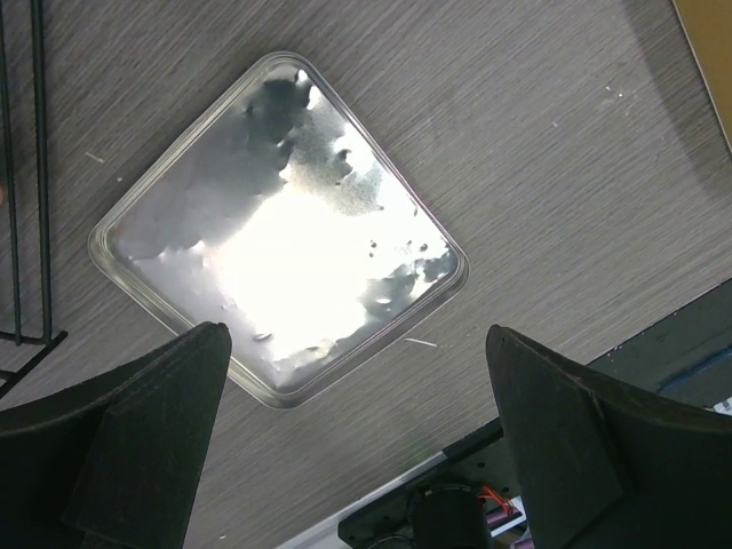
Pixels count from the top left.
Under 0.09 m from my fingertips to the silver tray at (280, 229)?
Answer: no
